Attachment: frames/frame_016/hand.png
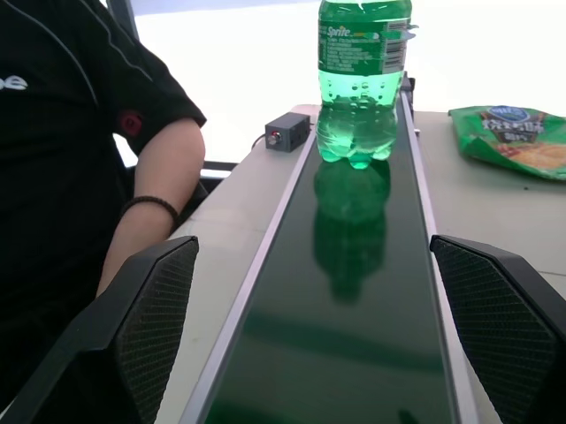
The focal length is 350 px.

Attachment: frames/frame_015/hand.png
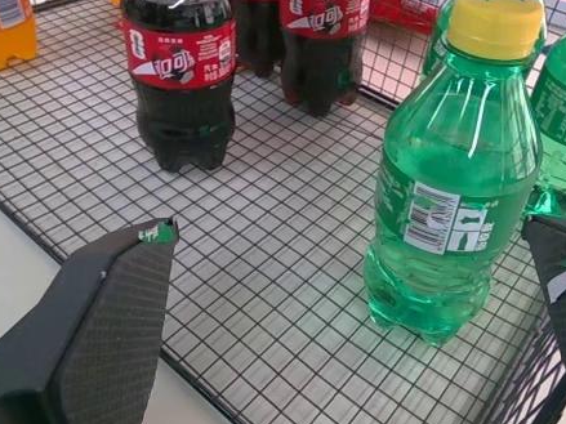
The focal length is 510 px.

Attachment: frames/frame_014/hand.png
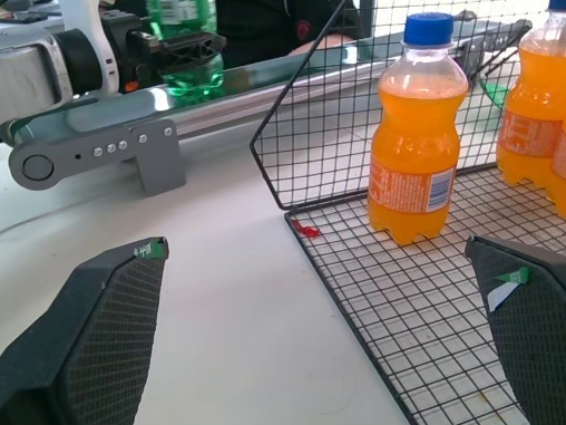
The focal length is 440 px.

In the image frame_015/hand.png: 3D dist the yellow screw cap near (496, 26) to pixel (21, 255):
10 inches.
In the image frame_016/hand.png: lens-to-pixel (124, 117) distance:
20 inches.
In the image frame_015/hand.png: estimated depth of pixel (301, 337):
10 inches.
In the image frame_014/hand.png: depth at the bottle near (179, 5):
15 inches.
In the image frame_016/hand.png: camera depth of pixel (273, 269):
7 inches.
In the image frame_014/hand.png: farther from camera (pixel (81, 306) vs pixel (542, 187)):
Pixel (542, 187).
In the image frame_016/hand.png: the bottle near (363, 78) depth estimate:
10 inches.
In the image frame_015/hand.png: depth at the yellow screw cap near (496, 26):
6 inches.
